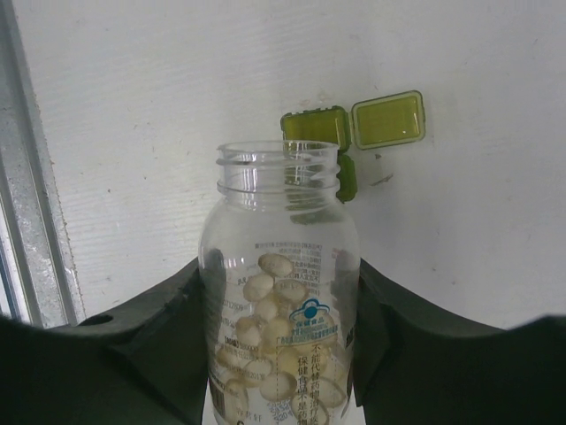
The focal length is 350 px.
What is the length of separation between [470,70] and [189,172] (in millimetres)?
197

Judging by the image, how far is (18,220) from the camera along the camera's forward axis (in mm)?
259

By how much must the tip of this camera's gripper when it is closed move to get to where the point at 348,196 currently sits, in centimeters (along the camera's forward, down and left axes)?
(6.0, -2.9, -4.0)

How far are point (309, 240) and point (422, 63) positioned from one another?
0.599 ft

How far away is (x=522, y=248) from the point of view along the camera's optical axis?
0.23 metres

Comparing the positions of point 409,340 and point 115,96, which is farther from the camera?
point 115,96

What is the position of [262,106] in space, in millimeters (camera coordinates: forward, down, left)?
(231, -73, 15)

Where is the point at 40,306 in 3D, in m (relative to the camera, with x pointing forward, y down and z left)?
(0.267, 0.072, 0.191)

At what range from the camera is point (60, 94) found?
241mm

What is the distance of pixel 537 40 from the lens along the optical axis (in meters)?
0.21

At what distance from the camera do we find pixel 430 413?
0.07 m

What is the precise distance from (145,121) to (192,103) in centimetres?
3.6

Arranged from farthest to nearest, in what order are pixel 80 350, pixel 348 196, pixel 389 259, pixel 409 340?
pixel 389 259, pixel 348 196, pixel 409 340, pixel 80 350

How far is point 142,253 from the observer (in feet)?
0.82

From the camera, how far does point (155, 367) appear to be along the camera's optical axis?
0.234ft

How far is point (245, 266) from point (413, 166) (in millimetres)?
171

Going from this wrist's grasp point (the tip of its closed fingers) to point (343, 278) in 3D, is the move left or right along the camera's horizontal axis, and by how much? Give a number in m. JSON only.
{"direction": "right", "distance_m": 0.019}

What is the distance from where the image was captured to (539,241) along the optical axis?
0.741ft

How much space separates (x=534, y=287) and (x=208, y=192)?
23.2 centimetres

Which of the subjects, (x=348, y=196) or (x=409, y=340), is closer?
(x=409, y=340)

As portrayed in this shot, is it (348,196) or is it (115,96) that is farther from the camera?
(115,96)

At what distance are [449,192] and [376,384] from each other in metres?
0.17

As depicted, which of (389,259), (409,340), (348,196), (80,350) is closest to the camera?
(80,350)

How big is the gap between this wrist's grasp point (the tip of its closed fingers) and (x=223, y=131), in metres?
0.12

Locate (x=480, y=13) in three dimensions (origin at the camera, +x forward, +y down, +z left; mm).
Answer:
(212, -125, -122)

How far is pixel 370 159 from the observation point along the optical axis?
229 mm

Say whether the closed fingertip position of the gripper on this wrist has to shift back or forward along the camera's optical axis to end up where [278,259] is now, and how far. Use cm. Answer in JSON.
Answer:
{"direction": "back", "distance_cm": 5.7}
